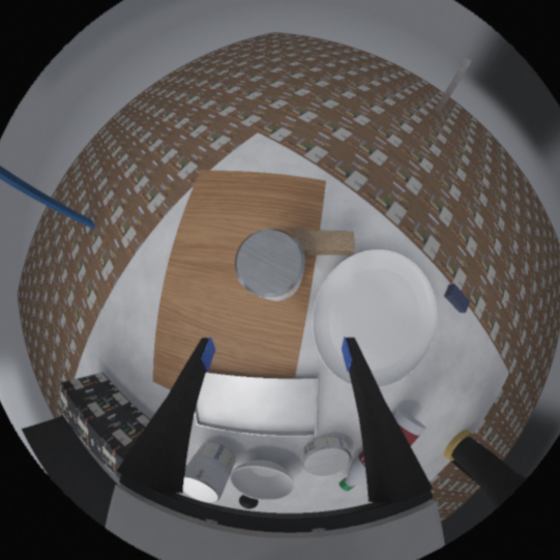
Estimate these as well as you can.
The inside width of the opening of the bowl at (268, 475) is 10.9 cm.
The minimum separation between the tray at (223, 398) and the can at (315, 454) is 1.5 cm.
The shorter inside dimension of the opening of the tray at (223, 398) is 10.9 cm.
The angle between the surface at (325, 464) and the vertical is 90°.
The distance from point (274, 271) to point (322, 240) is 12.0 cm.
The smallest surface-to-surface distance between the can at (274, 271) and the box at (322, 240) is 0.8 cm.
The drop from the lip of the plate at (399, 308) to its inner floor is 1.7 cm.
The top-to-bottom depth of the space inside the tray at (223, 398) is 1.2 cm.
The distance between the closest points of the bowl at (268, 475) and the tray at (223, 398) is 5.4 cm.
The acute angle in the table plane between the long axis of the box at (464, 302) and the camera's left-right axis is 38°.
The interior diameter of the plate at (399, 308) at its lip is 22.2 cm.
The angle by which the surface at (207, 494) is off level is 1°.
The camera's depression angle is 82°.
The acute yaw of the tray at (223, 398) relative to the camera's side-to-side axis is 0°.
